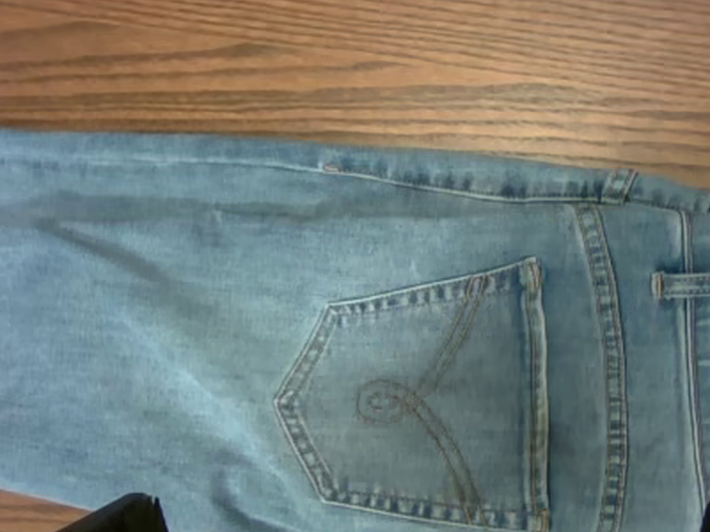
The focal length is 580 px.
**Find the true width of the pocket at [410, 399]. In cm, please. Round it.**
15

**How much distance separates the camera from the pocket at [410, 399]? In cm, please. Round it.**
33

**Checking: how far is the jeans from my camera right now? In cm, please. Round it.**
33

